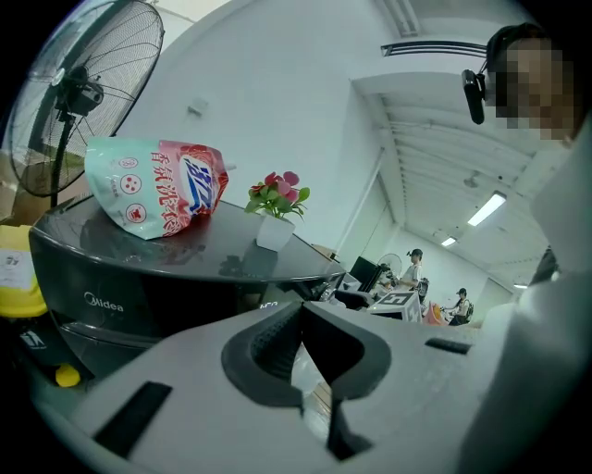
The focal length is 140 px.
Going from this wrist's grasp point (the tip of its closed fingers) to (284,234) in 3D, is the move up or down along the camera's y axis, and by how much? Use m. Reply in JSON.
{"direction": "up", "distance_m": 0.053}

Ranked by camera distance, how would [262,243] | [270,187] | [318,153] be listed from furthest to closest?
1. [318,153]
2. [262,243]
3. [270,187]

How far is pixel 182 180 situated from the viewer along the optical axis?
15.0 centimetres

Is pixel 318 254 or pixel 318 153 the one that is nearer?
pixel 318 254

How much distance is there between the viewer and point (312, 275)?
0.851 ft

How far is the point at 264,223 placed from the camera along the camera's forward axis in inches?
10.03

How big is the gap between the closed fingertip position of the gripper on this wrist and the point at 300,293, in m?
0.142

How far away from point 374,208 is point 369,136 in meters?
1.624

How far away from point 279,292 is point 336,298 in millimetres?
205

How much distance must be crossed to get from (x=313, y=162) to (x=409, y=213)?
4.056 metres

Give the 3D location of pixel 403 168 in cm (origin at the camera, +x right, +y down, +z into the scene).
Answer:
(197.7, -125.6, 211.4)

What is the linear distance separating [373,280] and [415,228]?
3.286 m

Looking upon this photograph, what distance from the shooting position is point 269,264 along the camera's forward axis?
22.2 centimetres

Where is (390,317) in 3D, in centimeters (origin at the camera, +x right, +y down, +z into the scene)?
(14.3, 12.8, 17.5)

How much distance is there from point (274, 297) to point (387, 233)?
4.886 meters

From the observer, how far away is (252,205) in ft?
0.797

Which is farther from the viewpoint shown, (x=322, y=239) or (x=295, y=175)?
(x=322, y=239)

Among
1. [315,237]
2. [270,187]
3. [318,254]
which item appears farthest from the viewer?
[315,237]

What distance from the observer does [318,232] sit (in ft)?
5.104

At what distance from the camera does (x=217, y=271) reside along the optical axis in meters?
0.141

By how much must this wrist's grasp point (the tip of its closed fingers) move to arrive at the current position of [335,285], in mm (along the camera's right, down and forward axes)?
(94, 88, 258)

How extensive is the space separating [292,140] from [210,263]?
1054 mm

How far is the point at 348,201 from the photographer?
5.560 ft

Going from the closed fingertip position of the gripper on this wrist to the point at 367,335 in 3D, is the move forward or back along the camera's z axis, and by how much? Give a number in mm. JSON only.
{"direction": "back", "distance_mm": 56}

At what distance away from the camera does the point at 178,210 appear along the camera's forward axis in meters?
0.140

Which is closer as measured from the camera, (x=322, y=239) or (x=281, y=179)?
(x=281, y=179)

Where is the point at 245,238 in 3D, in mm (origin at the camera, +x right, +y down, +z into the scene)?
(-109, 8, 278)
